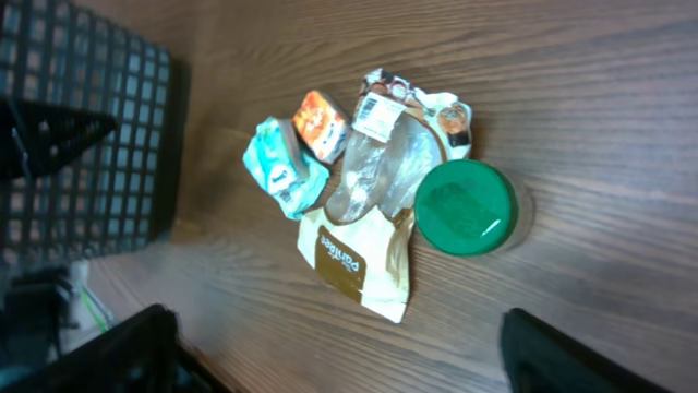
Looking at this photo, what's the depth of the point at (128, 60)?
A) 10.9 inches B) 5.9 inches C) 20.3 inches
C)
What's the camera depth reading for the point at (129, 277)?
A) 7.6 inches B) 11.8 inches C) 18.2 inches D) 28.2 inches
D)
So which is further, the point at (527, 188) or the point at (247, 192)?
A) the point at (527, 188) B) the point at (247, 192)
B)
